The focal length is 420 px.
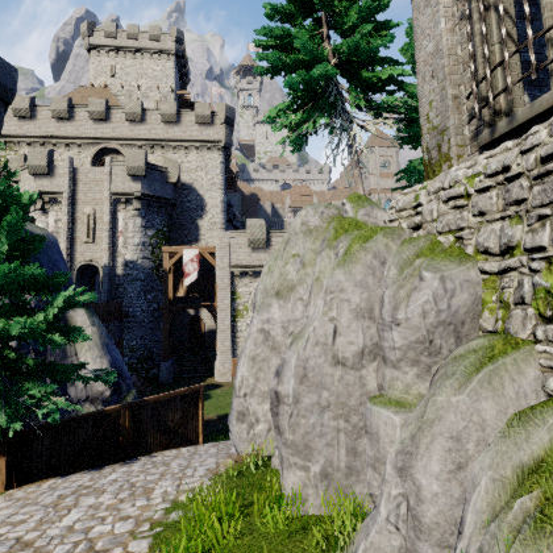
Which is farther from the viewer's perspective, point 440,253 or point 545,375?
point 440,253

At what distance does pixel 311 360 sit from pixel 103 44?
55.2 m

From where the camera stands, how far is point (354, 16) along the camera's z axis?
12762 millimetres

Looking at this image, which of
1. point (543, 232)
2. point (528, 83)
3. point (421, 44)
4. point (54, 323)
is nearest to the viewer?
point (543, 232)

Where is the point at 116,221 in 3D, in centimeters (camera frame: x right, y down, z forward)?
(-1230, -436, 3284)

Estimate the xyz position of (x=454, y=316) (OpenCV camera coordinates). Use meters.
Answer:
(2.33, 0.50, 5.45)

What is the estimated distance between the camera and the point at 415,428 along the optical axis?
4698 millimetres

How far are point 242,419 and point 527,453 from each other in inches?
271

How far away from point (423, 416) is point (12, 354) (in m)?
11.1

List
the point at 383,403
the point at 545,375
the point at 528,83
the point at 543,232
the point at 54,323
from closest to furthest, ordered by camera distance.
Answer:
the point at 545,375
the point at 543,232
the point at 383,403
the point at 528,83
the point at 54,323

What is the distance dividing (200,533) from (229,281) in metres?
25.8

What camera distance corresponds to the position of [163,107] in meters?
36.8

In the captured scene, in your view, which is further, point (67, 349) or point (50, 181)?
point (50, 181)

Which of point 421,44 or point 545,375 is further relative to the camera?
point 421,44

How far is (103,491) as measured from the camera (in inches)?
339

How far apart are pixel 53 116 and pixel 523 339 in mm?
40586

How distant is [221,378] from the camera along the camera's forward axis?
30854 mm

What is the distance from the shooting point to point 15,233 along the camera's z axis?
11361 mm

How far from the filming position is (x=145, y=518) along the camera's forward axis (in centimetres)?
679

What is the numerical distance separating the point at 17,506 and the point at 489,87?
10.9m

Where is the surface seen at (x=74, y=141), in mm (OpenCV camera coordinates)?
(-17436, -11820, 36292)

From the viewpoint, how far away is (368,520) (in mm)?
4859

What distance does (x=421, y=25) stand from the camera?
311 inches
